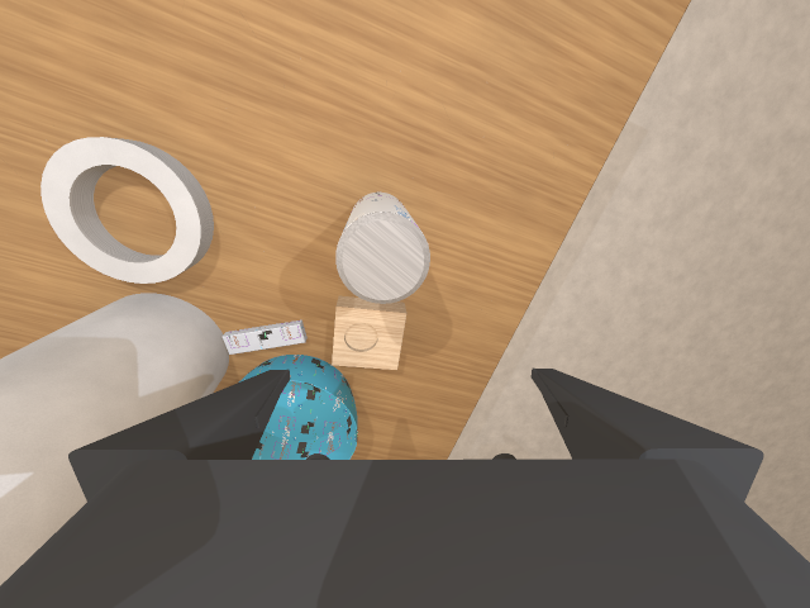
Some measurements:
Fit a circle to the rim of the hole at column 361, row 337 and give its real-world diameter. 3 cm
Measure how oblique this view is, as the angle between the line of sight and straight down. 24°
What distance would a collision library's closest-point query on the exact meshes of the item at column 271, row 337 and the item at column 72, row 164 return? 7 cm
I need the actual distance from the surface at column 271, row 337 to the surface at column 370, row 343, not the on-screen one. 10 cm
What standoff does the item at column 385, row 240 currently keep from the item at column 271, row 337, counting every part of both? 10 cm
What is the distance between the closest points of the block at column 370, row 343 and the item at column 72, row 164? 12 cm
